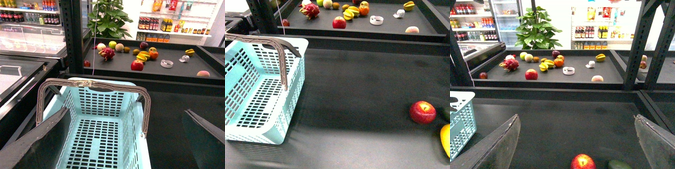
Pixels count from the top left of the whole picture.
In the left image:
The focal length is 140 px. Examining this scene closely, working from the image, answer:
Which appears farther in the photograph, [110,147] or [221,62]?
[221,62]

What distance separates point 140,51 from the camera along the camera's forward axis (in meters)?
1.476

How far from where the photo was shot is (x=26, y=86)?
23.31 inches

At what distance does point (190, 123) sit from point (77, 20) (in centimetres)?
77.1

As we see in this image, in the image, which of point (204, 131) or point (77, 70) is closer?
point (204, 131)

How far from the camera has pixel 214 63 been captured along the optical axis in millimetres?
1233

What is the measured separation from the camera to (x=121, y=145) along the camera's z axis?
1.815 ft

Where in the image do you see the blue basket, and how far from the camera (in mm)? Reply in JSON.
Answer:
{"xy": [106, 102], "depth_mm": 631}

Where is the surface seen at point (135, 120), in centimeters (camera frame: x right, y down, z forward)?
(7.3, 10.7, 43.9)

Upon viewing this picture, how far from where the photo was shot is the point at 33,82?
0.615m

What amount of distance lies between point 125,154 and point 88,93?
288mm

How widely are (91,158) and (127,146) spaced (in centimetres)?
13.8

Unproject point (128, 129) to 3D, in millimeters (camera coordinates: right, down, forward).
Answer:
(59, 157, 510)

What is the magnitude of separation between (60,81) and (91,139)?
12.48 inches

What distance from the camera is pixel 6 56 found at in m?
0.823

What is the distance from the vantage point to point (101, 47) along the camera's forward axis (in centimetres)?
131.3

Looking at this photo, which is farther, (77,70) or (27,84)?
(77,70)

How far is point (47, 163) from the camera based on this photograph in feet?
0.250
